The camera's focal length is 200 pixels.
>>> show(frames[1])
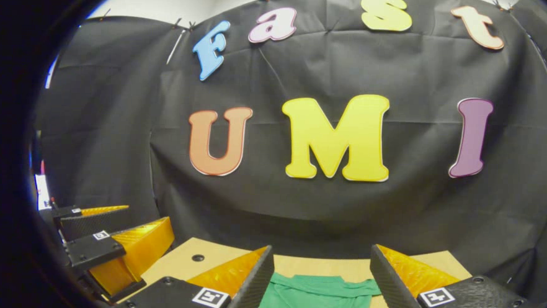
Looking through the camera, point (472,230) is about 40 centimeters away.
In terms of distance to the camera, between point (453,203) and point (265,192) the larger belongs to point (265,192).
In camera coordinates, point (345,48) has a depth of 57 centimeters.
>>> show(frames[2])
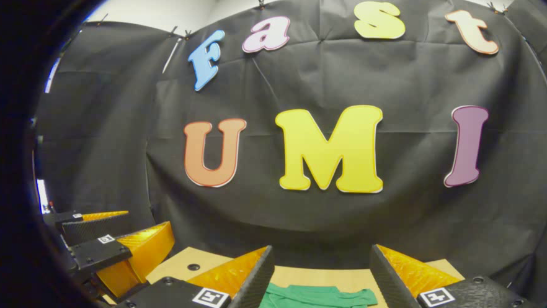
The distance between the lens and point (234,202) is 76 centimeters.
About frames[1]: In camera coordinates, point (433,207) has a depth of 48 centimeters.
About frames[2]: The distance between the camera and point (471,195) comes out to 40 centimeters.
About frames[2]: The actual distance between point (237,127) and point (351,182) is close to 47 centimeters.
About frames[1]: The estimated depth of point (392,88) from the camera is 51 centimeters.
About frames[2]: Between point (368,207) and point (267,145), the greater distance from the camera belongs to point (267,145).
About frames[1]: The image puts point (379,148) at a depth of 55 centimeters.
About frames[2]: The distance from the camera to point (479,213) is 38 centimeters.
